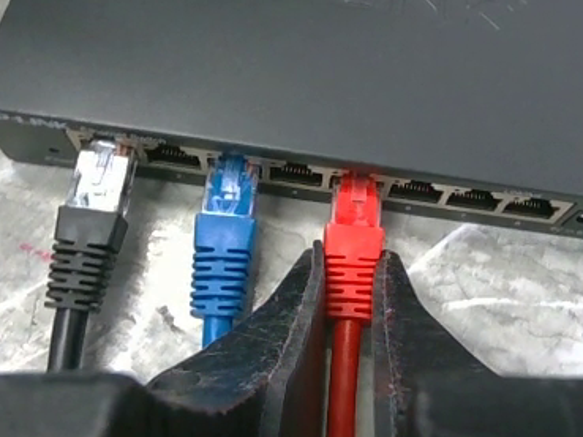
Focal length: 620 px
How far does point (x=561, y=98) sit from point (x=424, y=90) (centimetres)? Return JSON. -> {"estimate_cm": 3.5}
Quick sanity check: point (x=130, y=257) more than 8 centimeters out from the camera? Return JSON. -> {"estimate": true}
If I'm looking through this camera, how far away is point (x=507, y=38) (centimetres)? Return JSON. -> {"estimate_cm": 15.0}
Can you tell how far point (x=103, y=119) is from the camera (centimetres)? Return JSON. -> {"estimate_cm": 13.9}
